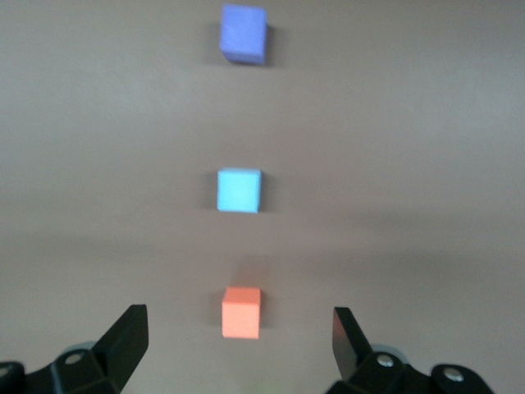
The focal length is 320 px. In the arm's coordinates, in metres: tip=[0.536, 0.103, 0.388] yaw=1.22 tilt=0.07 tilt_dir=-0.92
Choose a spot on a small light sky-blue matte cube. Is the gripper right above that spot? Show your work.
Small light sky-blue matte cube: pixel (238, 184)
Going straight down, the gripper lands at: (264, 192)
Error right in the picture ≈ -0.038 m
Error up in the picture ≈ 0.025 m
Picture right, in the arm's axes = (cos(yaw), sin(yaw)) = (cos(1.22), sin(1.22)) = (0.344, 0.939)
Picture up, in the arm's axes = (-sin(yaw), cos(yaw)) = (-0.939, 0.344)
Move = error right · picture right + error up · picture up = -0.038 · (0.344, 0.939) + 0.025 · (-0.939, 0.344) = (-0.037, -0.027) m
Target = tip + move = (0.536, 0.103) + (-0.037, -0.027) = (0.499, 0.076) m
Length of the move = √((-0.037)² + (-0.027)²) = 0.046 m
Lined up (within 0.02 m)? 0.046 ≥ 0.02, so no
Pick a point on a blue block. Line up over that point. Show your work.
Blue block: pixel (243, 24)
Going straight down, the gripper lands at: (264, 192)
Error right in the picture ≈ -0.026 m
Error up in the picture ≈ 0.251 m
Picture right, in the arm's axes = (cos(yaw), sin(yaw)) = (cos(1.22), sin(1.22)) = (0.344, 0.939)
Picture up, in the arm's axes = (-sin(yaw), cos(yaw)) = (-0.939, 0.344)
Move = error right · picture right + error up · picture up = -0.026 · (0.344, 0.939) + 0.251 · (-0.939, 0.344) = (-0.245, 0.062) m
Target = tip + move = (0.536, 0.103) + (-0.245, 0.062) = (0.291, 0.165) m
Length of the move = √((-0.245)² + 0.062²) = 0.253 m
Lined up before moving (within 0.02 m)? 0.253 ≥ 0.02, so no
